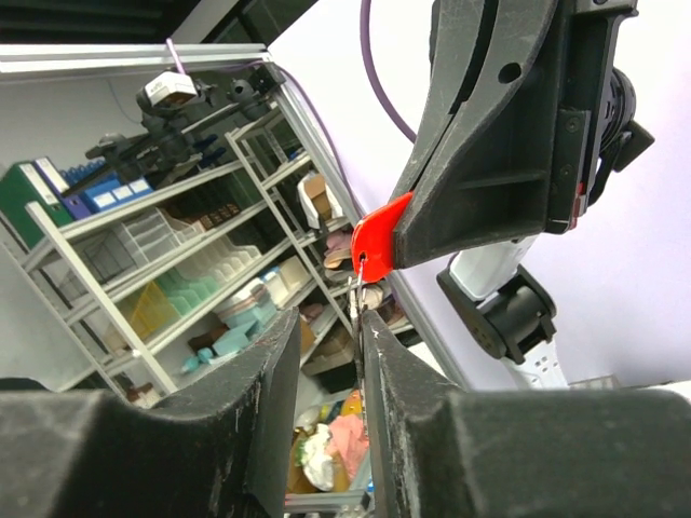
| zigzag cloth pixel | not in the image |
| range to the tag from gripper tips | 3.3 centimetres |
